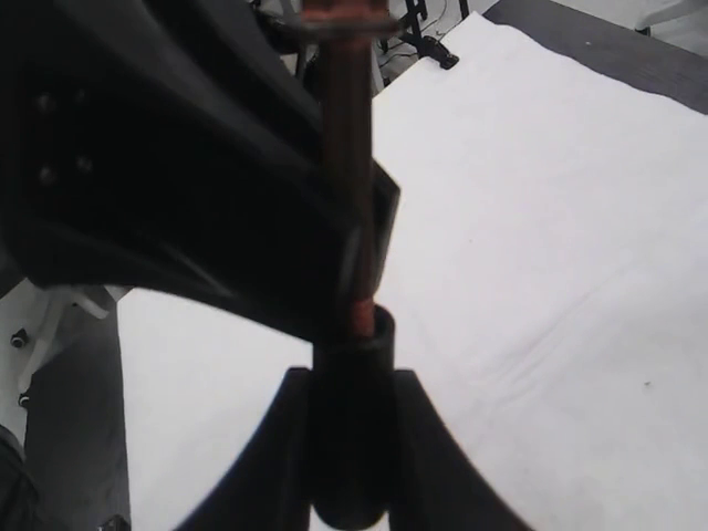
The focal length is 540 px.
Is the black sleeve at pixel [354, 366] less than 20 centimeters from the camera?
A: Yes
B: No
A

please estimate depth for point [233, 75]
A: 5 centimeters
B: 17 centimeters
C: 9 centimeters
C

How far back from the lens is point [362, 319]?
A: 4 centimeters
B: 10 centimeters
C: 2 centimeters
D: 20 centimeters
B

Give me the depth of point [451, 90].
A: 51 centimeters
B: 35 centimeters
A

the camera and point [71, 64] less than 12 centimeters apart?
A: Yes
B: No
A

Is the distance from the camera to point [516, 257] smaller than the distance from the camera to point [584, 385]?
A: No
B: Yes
A

